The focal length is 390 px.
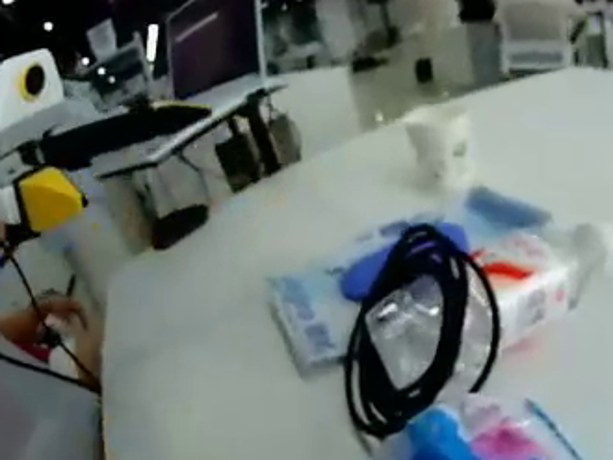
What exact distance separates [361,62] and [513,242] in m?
5.49

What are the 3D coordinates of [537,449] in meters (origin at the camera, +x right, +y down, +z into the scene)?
(0.099, 0.098, 0.133)

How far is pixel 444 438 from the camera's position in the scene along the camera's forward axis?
0.13 m

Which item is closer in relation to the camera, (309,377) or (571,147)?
(309,377)

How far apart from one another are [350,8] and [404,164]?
531.7 centimetres

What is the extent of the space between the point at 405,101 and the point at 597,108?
3.87 m

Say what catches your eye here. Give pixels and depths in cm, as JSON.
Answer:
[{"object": "coil", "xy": [415, 332], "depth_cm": 21.8}, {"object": "monitor", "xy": [214, 34], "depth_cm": 68.6}]

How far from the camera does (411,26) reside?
15.385 feet

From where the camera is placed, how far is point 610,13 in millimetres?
2075

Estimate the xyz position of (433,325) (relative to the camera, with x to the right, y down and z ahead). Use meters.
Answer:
(0.073, 0.055, 0.213)

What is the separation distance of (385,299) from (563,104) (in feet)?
1.85

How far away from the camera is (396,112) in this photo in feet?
12.68

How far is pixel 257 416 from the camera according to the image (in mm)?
233

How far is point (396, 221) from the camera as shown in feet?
1.23

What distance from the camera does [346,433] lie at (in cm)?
19.7

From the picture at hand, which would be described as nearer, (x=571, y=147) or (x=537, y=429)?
(x=537, y=429)

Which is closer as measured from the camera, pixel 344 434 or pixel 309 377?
pixel 344 434

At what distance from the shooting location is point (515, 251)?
7.65 inches
